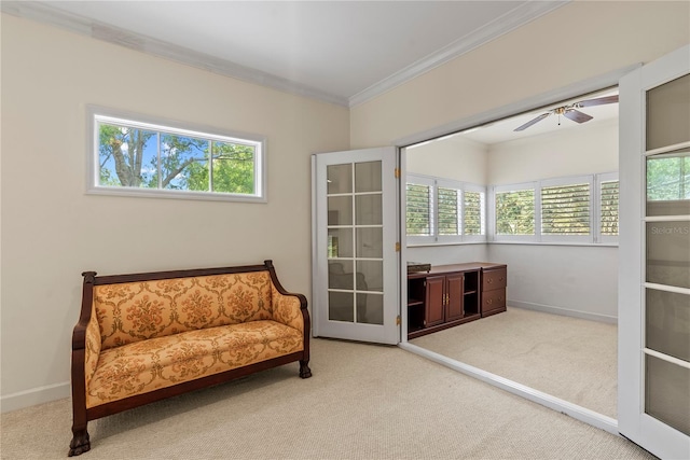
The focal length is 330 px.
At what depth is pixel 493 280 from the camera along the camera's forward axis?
4840mm

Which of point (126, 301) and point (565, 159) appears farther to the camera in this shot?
point (565, 159)

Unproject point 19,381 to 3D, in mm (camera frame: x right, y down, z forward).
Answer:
(-2292, 1072, 2311)

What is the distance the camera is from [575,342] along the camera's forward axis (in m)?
3.58

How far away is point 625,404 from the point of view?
185 cm

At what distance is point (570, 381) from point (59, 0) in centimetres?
472

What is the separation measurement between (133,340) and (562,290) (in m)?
5.31

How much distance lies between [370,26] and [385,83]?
3.17ft

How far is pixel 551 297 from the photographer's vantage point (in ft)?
16.1

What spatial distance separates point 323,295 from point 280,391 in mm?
1343

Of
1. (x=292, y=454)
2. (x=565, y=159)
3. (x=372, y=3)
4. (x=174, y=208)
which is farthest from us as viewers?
(x=565, y=159)

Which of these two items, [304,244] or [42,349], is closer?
[42,349]

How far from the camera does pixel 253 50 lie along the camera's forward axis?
2.91 m

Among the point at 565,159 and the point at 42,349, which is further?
the point at 565,159

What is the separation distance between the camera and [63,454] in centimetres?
181

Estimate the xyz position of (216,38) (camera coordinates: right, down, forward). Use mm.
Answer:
(-1076, -1602, 2736)

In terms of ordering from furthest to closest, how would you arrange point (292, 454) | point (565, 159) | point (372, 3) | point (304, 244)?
point (565, 159) → point (304, 244) → point (372, 3) → point (292, 454)

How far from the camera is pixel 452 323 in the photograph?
423 cm

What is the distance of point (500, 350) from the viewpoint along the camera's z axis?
3.36 metres

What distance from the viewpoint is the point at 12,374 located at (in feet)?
7.50

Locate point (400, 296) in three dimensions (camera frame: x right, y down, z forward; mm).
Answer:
(593, 714, 3502)

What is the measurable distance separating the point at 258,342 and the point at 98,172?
1.86 meters

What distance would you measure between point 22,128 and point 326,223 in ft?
8.43
